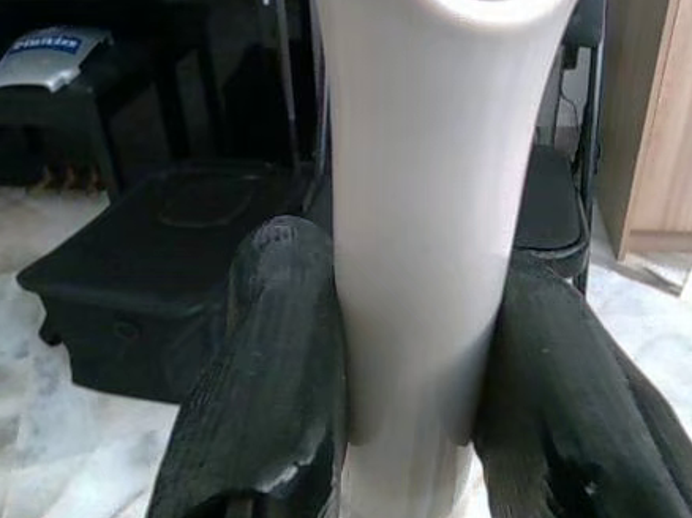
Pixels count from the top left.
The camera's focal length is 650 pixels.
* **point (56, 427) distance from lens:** 108.0 centimeters
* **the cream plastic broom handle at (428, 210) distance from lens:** 6.8 centimeters
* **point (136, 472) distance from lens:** 100.1 centimeters
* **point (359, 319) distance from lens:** 7.7 centimeters
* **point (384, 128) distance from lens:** 6.2 centimeters
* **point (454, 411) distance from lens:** 8.2 centimeters
